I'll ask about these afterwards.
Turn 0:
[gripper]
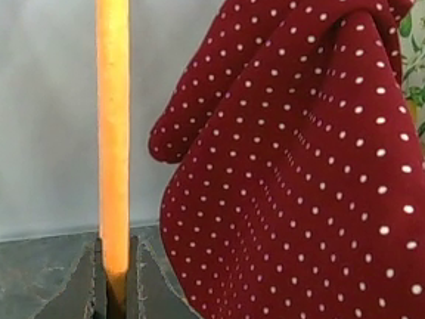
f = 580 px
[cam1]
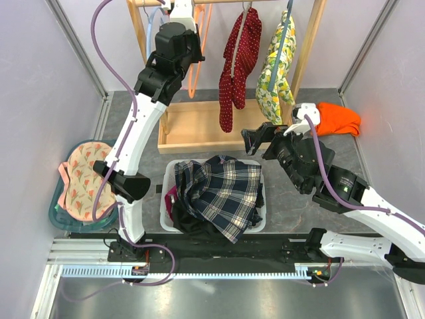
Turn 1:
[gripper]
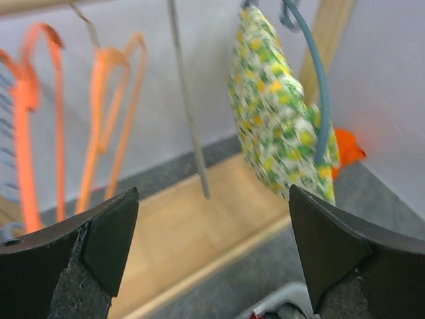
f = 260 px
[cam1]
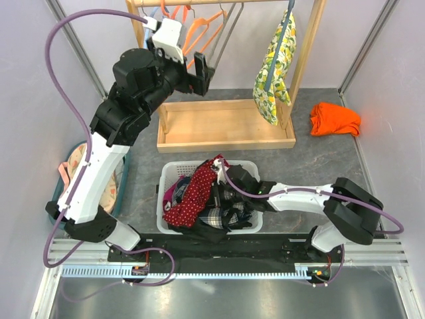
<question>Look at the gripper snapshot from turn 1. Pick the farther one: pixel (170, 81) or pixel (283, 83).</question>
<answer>Pixel (170, 81).</answer>
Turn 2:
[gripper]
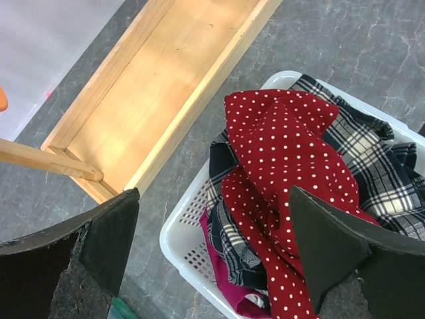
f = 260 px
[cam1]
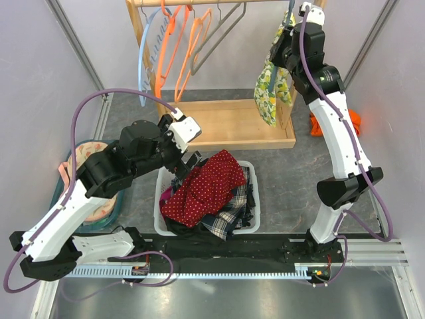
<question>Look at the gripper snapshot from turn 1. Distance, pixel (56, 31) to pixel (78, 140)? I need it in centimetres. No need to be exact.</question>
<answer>25 cm.</answer>
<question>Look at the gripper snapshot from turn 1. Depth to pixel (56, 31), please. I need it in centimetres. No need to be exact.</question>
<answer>43 cm.</answer>
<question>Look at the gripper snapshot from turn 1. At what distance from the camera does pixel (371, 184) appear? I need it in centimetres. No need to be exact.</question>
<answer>78 cm.</answer>
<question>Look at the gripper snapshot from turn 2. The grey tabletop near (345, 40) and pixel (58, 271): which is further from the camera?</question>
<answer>The grey tabletop near (345, 40).</answer>
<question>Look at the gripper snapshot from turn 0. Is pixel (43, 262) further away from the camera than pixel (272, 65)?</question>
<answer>Yes.</answer>
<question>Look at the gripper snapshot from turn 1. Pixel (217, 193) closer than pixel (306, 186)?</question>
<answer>No.</answer>
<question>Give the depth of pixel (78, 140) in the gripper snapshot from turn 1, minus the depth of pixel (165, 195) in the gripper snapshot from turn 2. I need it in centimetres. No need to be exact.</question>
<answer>9 cm.</answer>
